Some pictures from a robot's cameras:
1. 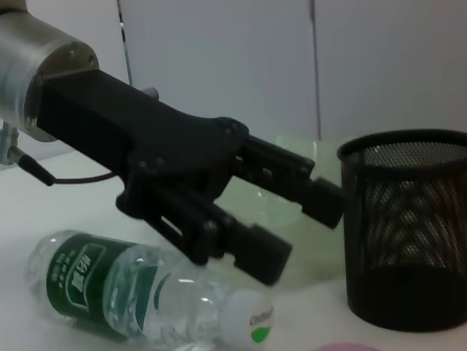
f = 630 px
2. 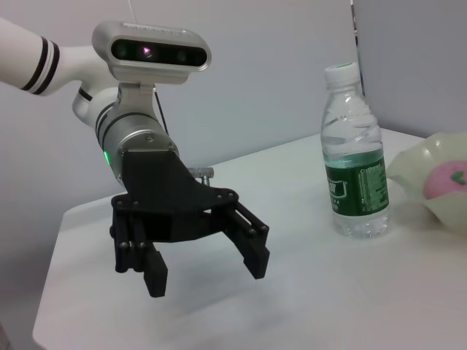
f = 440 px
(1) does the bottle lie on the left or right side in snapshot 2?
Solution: right
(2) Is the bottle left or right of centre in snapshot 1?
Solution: left
